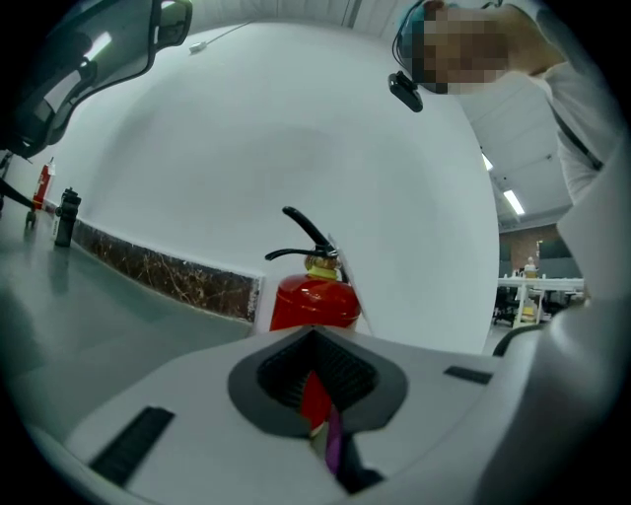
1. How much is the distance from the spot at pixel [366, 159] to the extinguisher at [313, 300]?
14.7 inches
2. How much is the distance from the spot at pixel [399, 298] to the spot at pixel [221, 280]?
16.2 inches
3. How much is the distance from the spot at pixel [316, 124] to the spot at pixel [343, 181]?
7.4 inches
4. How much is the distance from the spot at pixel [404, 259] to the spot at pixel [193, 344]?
20.4 inches
